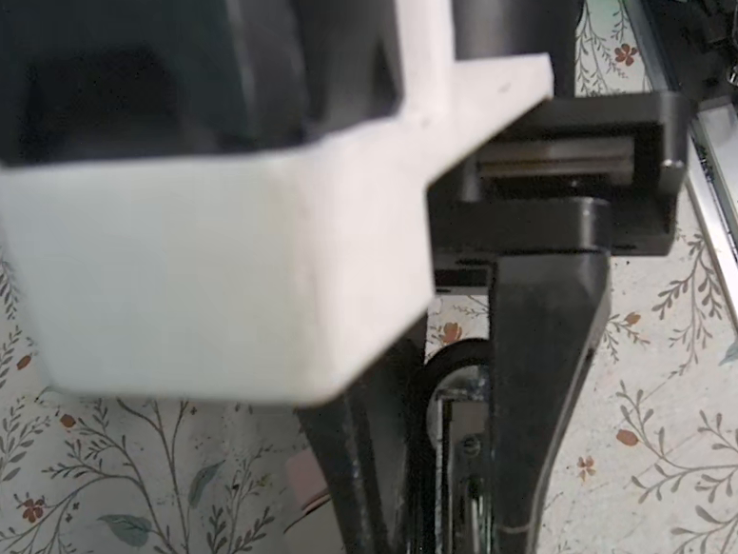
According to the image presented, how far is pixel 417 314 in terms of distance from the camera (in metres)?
0.068

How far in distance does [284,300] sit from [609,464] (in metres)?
0.301

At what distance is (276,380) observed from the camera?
0.055 metres

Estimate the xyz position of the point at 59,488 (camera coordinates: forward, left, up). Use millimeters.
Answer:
(386, 170, -113)

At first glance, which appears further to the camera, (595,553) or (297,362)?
(595,553)

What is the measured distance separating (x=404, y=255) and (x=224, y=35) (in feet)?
0.084

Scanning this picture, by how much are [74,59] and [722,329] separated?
34.1 cm

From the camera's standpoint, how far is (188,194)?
0.051 meters

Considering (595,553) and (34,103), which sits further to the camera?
(595,553)

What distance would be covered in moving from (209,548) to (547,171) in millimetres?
299

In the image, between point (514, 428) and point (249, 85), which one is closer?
point (249, 85)

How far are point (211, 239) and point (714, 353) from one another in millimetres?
329

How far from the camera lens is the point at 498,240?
117 millimetres

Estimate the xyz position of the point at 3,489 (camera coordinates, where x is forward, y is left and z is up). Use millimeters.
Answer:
(396, 204, -115)

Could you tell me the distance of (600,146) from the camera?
0.382ft

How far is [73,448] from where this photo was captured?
0.394m

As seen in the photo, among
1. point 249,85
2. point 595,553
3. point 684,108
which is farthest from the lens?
point 595,553

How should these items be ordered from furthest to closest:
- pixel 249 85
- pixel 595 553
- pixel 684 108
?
pixel 595 553
pixel 684 108
pixel 249 85

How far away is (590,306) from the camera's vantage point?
0.366 ft

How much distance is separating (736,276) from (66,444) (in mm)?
390

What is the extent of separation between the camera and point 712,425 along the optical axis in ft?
0.987

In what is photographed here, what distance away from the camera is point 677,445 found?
30.2cm

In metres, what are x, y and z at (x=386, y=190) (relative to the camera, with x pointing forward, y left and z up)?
(0.060, -0.002, 0.007)
